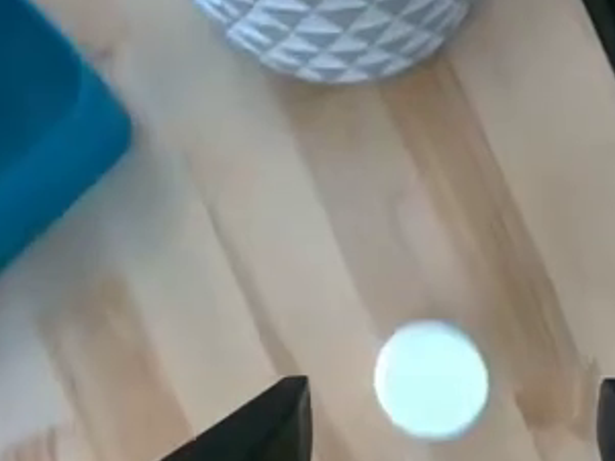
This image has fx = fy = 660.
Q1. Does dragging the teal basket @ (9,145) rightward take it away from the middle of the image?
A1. No.

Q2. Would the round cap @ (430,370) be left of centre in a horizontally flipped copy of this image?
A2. Yes.

